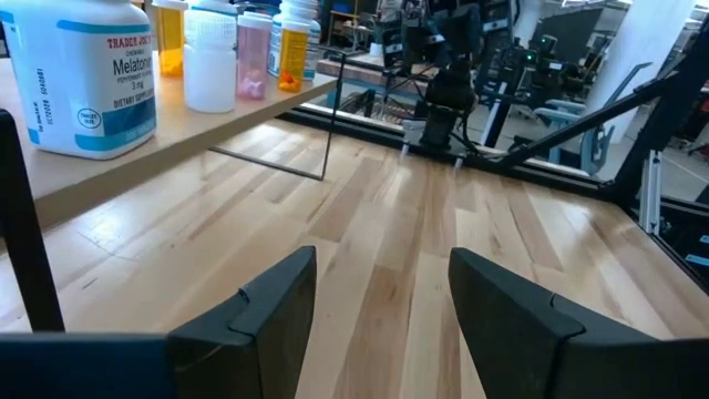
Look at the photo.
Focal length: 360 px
Relative to the end effector, the white bottle at (211,27) falls on the left.
To land the fingertips on the pink bottle at (255,26), translate the gripper 8.9 cm left, 8.9 cm up and 20.9 cm forward.
The fingertips would draw even with the white bottle at (211,27) after a forward move of 15.2 cm.
